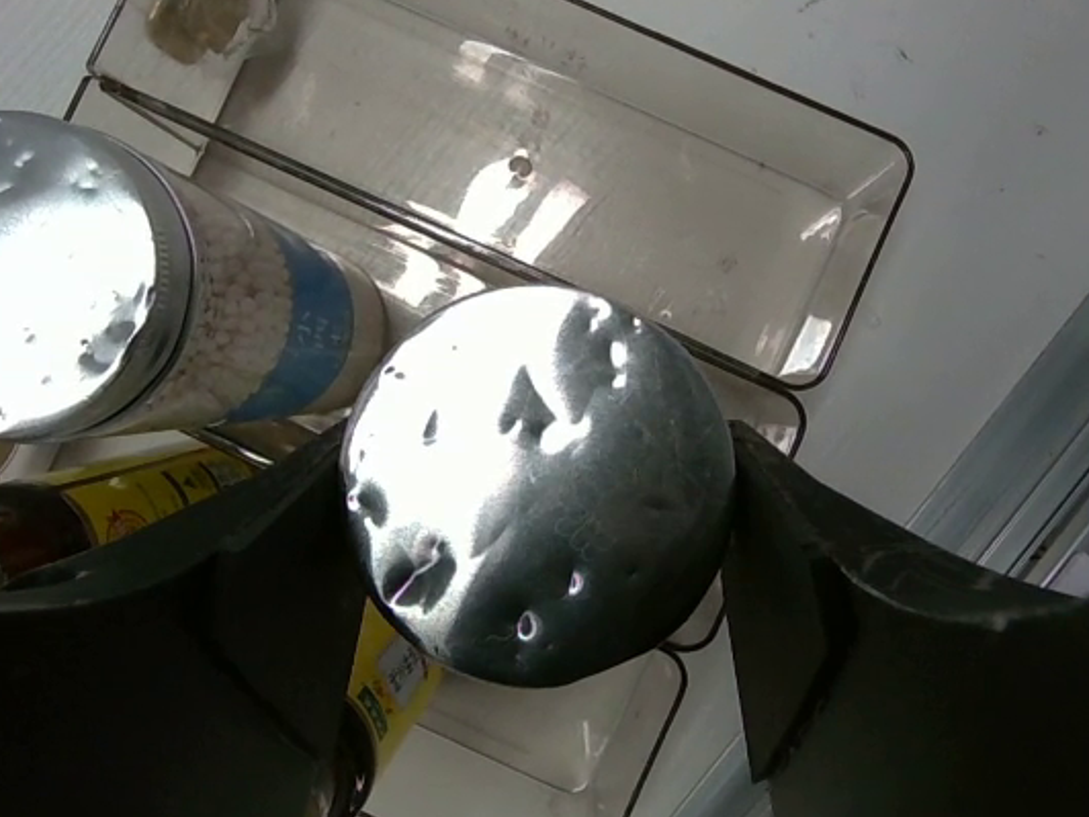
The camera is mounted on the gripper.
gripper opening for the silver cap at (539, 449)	5.4 cm
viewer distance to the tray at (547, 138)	29.0 cm
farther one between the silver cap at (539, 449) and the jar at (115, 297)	The jar
